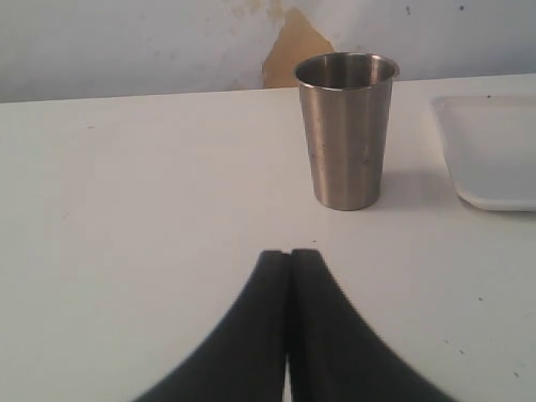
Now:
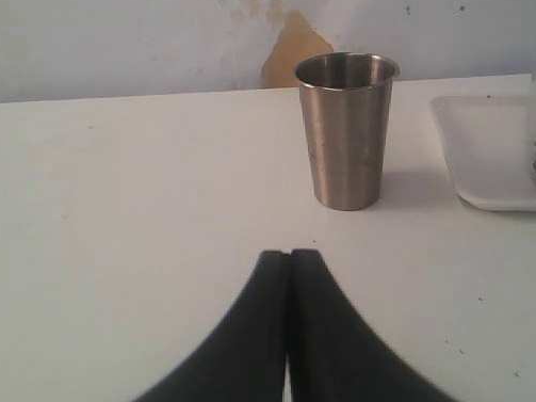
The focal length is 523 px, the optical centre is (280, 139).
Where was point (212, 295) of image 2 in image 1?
[213, 295]
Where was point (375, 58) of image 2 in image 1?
[375, 58]
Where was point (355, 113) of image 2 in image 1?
[356, 113]
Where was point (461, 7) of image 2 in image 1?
[461, 7]
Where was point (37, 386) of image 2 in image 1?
[39, 385]
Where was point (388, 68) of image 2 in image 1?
[388, 68]
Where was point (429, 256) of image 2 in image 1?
[429, 256]
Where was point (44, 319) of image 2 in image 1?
[45, 318]
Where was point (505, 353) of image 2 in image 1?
[504, 353]
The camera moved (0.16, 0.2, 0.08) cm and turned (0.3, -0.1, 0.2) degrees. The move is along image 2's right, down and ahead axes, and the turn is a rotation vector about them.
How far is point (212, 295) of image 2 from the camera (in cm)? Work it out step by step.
Match in image 1: (213, 295)
Lens distortion: small
Corrected for the turn = (213, 295) rotated by (-0.3, 0.1, -0.2) degrees = (214, 298)
Disparity in y = 298 − 295 = 3 px, too small to triangulate
Depth by eye ≈ 38.8 cm
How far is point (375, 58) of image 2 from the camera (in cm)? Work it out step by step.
Match in image 1: (375, 58)
Lens distortion: small
Corrected for the turn = (375, 58) rotated by (-0.3, 0.1, -0.2) degrees = (376, 60)
Disparity in y = 60 − 58 = 2 px, too small to triangulate
Depth by eye ≈ 46.2 cm
